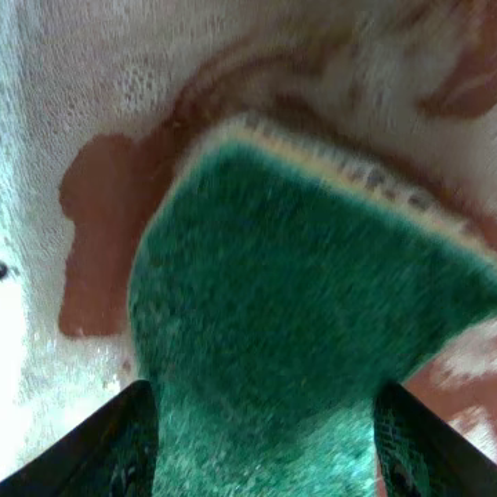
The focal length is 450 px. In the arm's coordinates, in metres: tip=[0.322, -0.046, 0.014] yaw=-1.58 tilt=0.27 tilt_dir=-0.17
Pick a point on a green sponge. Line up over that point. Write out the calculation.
Green sponge: at (311, 276)
Going straight down, the gripper lands at: (262, 407)
Error right in the picture ≈ 0.010 m
Error up in the picture ≈ 0.029 m
Picture right, in the arm's axes = (cos(yaw), sin(yaw)) = (cos(-1.58), sin(-1.58)) = (-0.009, -1.000)
Picture up, in the arm's axes = (-sin(yaw), cos(yaw)) = (1.000, -0.009)
Move = error right * picture right + error up * picture up = 0.010 * (-0.009, -1.000) + 0.029 * (1.000, -0.009) = (0.029, -0.010) m
New position = tip + move = (0.322, -0.046) + (0.029, -0.010) = (0.351, -0.056) m
Distance to move = sqrt(0.029^2 + (-0.010)^2) = 0.031 m
Lined up already (within 0.02 m)? 0.031 >= 0.02, so no
